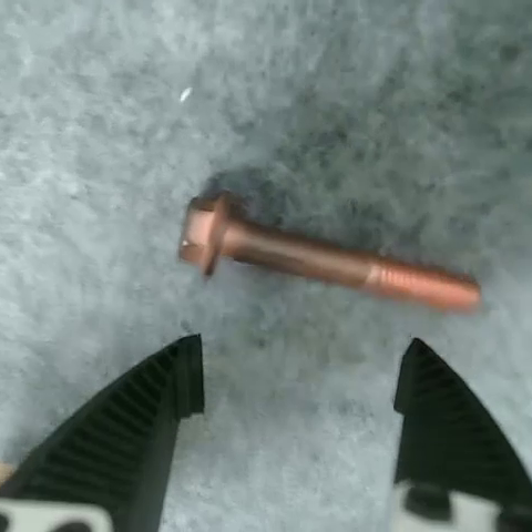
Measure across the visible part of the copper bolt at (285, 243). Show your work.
True size ≈ 6.5 cm
Opposite edges: (183, 228), (436, 266)
Size in pixels = √((436 - 183)² + (266 - 228)²) = 256 px
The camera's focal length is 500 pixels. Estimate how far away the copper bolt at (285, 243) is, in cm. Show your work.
Depth = focal length · true size / size in pixels = 500 · 6.5 / 256 = 12.7 cm
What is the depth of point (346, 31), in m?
0.102
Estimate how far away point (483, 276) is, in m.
0.129
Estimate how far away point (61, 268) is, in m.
0.141
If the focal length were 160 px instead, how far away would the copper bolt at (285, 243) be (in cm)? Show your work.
Depth = focal length · true size / size in pixels = 160 · 6.5 / 256 = 4.1 cm
